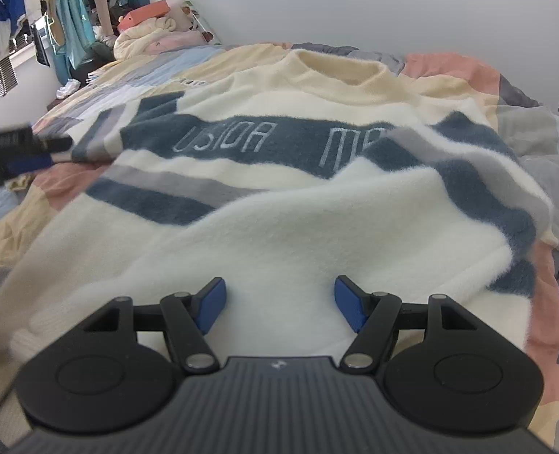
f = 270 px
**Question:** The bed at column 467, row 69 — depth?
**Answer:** roughly 39.5 centimeters

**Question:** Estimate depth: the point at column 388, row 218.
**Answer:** roughly 16.5 centimeters

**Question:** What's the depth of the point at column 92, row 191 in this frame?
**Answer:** roughly 26.7 centimeters

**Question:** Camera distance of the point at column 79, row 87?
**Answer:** roughly 145.4 centimeters

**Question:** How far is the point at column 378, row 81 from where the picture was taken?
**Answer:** roughly 34.3 centimeters

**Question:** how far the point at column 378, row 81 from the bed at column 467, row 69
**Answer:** roughly 28.1 centimeters

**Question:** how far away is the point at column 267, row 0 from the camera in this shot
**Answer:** roughly 127.0 centimeters

